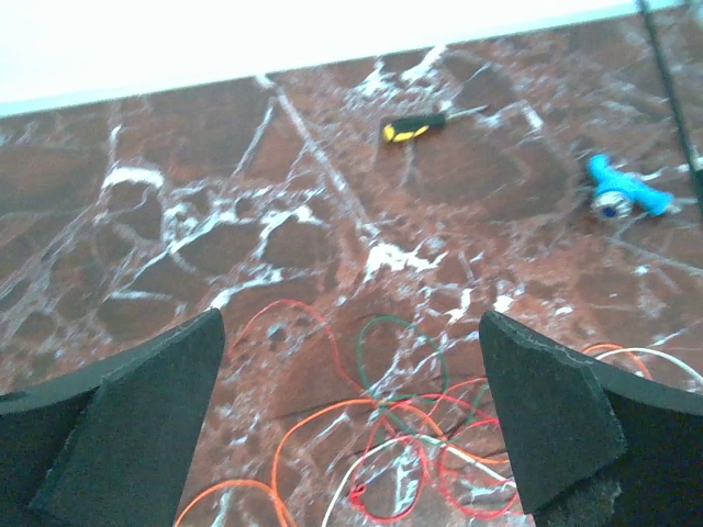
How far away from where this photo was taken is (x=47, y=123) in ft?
1.597

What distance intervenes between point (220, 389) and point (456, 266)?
26.2cm

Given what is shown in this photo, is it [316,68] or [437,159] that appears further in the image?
[316,68]

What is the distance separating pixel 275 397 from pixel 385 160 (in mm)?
289

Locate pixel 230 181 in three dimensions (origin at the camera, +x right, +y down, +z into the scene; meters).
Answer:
(-0.136, -0.092, 0.474)

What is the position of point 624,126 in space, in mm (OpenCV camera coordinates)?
(356, -181, 558)

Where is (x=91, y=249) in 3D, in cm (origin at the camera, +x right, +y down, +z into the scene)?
(-26.3, -1.5, 42.8)

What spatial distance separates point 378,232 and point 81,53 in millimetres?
394

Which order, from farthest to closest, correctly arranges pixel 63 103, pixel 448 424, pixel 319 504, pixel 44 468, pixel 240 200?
pixel 63 103
pixel 240 200
pixel 448 424
pixel 319 504
pixel 44 468

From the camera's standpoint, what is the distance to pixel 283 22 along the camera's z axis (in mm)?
527

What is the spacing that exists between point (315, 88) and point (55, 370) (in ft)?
1.371

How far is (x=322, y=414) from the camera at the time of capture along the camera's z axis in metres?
0.381

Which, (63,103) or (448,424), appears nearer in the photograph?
(448,424)

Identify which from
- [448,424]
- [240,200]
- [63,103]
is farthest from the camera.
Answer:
[63,103]

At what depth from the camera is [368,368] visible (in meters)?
0.402

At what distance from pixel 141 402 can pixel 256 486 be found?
30.0 centimetres

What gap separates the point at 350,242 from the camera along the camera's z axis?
17.91 inches

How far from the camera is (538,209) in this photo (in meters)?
0.492

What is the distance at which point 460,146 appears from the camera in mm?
521

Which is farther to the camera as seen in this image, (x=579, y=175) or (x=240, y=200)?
(x=579, y=175)

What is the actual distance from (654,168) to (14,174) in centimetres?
74.4

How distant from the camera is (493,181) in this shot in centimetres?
50.3

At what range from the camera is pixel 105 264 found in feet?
1.388
